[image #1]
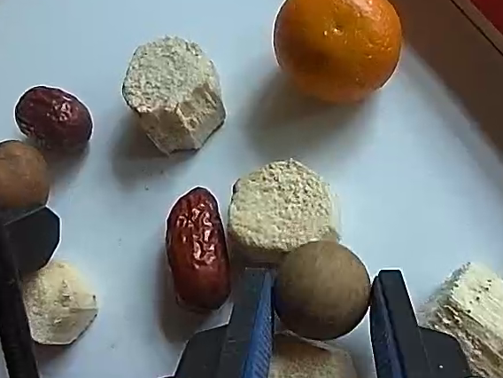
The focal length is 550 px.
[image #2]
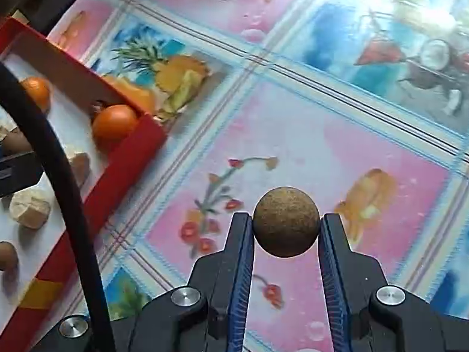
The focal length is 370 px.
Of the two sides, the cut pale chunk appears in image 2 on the left.
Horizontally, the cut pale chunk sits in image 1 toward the left.
